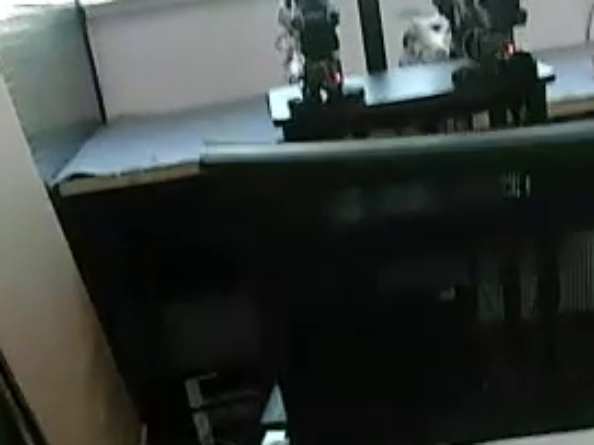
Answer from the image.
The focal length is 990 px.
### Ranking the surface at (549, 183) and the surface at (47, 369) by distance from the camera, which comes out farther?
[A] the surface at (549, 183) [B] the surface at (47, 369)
[B] the surface at (47, 369)

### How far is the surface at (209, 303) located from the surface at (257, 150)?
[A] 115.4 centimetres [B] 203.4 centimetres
[A] 115.4 centimetres

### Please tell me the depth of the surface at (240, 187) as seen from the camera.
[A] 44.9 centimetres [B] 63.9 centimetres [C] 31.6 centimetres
[B] 63.9 centimetres

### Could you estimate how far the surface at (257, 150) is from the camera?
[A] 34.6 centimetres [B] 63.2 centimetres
[B] 63.2 centimetres

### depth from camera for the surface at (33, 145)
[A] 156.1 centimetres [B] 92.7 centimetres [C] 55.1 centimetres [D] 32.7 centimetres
[A] 156.1 centimetres

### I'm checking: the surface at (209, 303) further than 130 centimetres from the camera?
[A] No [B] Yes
[B] Yes

